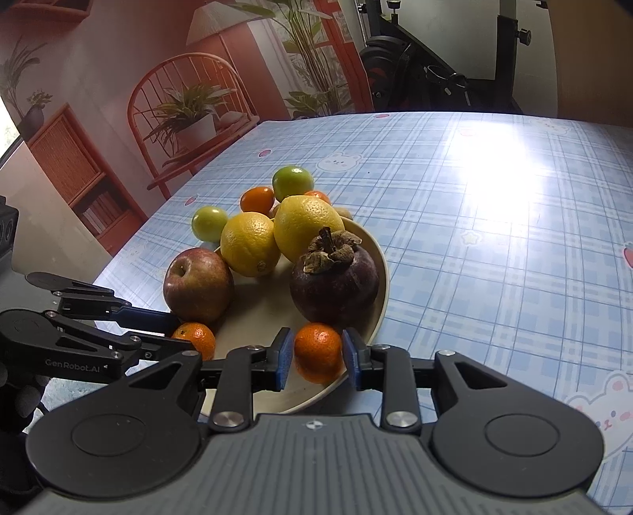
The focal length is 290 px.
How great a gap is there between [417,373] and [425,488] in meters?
0.053

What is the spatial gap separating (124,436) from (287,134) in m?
0.604

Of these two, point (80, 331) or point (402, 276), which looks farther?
point (402, 276)

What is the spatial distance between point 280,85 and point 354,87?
1.094ft

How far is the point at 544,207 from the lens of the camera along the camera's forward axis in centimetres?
21.3

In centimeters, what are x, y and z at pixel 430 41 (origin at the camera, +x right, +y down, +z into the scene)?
(55.0, -104.2, 103.3)

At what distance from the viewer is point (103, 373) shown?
0.128m

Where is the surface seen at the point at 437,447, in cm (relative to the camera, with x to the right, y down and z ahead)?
(2.4, 3.6, 4.6)

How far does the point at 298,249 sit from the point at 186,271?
9.9 centimetres

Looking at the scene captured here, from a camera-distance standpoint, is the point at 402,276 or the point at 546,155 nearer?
the point at 402,276

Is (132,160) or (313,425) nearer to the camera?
(313,425)

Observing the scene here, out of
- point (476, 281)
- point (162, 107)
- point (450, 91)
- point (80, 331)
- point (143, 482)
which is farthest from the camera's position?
point (162, 107)

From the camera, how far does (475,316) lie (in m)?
0.180

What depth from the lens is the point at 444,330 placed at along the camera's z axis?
184mm

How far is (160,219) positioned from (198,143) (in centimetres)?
55.1

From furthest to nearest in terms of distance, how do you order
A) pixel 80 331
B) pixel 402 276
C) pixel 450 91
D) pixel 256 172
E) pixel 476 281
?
pixel 450 91 > pixel 256 172 > pixel 402 276 > pixel 476 281 > pixel 80 331

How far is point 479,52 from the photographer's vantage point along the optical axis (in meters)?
0.881

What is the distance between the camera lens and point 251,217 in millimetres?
264

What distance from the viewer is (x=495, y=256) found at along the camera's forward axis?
205 millimetres

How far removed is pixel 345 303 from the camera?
182mm

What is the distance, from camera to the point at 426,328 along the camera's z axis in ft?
0.625

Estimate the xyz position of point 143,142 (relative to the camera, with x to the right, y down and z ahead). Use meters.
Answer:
(-0.581, -0.407, 0.823)

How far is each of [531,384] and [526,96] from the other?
126.6cm
